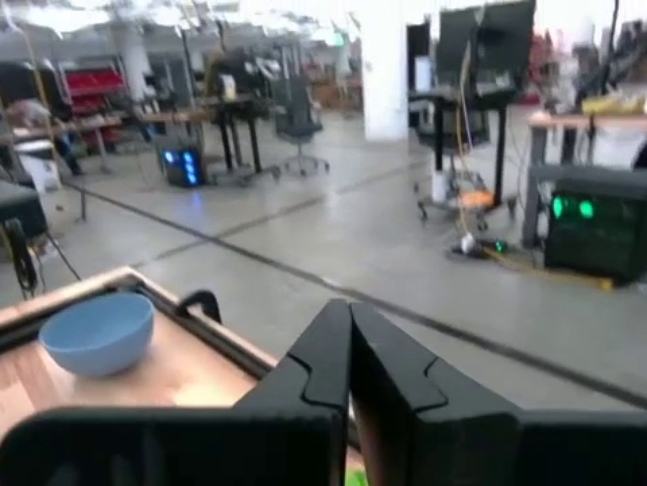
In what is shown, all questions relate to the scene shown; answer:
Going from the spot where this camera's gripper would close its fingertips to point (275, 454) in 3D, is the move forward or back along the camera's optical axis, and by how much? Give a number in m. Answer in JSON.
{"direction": "back", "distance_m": 0.075}

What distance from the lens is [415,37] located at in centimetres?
600.5

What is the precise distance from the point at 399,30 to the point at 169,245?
4.27 m

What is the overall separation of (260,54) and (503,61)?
369.5 cm

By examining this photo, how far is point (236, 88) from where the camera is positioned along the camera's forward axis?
4713 mm

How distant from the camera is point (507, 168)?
3.93 metres

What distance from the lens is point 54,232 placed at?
4.02 meters

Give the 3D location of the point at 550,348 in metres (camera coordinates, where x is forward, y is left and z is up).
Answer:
(1.981, -1.013, -0.473)

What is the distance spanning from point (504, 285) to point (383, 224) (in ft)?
4.08

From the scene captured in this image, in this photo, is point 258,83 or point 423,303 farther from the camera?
point 258,83

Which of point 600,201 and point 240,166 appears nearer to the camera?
point 600,201

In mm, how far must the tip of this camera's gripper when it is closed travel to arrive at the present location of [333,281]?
2647

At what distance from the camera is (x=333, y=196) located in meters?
4.38

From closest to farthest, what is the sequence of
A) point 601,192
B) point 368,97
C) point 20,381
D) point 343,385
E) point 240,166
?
point 343,385, point 20,381, point 601,192, point 240,166, point 368,97

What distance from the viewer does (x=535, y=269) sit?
2.67 meters

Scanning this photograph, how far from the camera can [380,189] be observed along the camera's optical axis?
4.43 m

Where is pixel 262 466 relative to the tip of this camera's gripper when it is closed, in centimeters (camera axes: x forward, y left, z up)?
(-7.4, 1.2, 0.1)

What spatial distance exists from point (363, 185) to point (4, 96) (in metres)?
4.28

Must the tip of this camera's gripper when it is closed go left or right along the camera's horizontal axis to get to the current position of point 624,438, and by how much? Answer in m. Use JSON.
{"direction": "right", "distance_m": 0.018}

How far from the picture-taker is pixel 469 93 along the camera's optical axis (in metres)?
2.93

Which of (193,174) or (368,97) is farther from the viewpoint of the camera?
(368,97)

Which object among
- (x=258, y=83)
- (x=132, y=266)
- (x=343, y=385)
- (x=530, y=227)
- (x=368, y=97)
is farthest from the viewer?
(x=368, y=97)

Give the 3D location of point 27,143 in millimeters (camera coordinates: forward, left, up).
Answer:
(5057, 3520, 1179)

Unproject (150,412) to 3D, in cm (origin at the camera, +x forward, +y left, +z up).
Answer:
(3.4, 1.4, -1.3)

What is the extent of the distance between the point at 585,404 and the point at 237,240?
2.56 m

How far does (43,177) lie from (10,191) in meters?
4.51

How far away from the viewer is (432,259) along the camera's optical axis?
293.2cm
